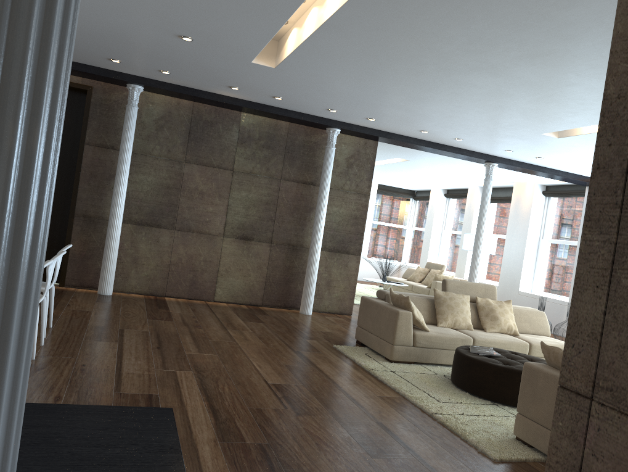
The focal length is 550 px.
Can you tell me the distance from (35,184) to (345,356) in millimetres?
5649

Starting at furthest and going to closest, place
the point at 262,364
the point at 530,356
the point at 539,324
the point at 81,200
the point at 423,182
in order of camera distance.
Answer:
the point at 423,182 > the point at 81,200 > the point at 539,324 > the point at 530,356 > the point at 262,364

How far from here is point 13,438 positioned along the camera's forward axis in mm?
480

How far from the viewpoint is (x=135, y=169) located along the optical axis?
7806 mm

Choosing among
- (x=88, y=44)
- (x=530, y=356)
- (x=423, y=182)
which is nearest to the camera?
(x=530, y=356)

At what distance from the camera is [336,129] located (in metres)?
8.39

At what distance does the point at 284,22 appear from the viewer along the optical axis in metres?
4.61

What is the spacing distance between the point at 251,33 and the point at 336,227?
4308 mm

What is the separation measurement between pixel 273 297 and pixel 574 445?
7.45 meters

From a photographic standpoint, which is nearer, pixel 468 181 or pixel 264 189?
pixel 264 189

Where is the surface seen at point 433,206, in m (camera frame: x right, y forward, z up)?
(3.39, 15.48, 0.84)

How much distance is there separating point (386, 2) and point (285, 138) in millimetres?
4652

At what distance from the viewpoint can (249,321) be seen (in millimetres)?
7119

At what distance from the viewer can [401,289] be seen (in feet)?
44.5

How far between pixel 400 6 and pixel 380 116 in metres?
3.62

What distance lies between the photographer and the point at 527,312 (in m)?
7.16

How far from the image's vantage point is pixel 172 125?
793 centimetres

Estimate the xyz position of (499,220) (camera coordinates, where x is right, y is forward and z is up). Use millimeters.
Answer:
(4494, 13237, 373)

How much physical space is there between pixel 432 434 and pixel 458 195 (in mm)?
11563

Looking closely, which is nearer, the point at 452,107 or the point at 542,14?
the point at 542,14

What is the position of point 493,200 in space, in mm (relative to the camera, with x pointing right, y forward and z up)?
(4382, 13351, 858)

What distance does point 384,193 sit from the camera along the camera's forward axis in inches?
660
